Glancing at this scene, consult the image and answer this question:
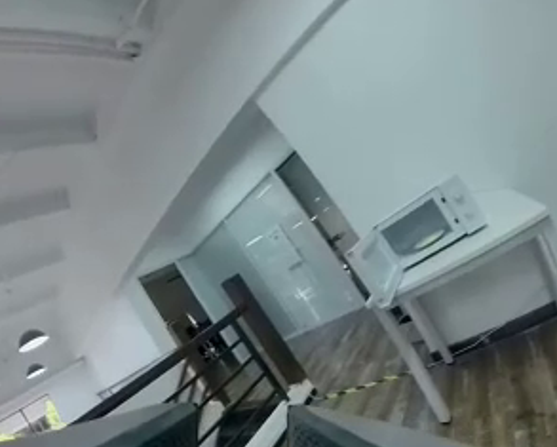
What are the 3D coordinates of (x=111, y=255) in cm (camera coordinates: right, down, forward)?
(-224.0, 38.8, 346.1)

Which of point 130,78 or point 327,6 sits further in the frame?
point 130,78

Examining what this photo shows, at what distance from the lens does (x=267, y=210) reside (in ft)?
14.983

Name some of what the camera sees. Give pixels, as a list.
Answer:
- worktop [519,225]

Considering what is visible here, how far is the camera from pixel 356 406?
1839 millimetres

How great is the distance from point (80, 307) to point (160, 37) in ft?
16.451

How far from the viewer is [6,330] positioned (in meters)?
3.984

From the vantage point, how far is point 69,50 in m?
1.874

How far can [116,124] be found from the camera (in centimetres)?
277.4

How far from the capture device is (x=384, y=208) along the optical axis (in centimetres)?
174.7

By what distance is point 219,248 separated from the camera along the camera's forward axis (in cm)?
517.8

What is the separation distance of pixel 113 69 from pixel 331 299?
413.7 centimetres

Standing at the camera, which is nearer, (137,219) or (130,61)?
(130,61)

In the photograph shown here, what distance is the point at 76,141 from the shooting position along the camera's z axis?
2.798 meters

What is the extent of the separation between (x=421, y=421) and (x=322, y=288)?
3.087m

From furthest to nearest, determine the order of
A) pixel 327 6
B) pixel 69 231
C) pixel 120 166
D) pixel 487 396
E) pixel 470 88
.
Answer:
pixel 69 231
pixel 120 166
pixel 327 6
pixel 470 88
pixel 487 396

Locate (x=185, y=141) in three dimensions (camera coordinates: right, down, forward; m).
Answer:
(-0.768, -0.708, 2.351)

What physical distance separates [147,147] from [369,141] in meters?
2.013
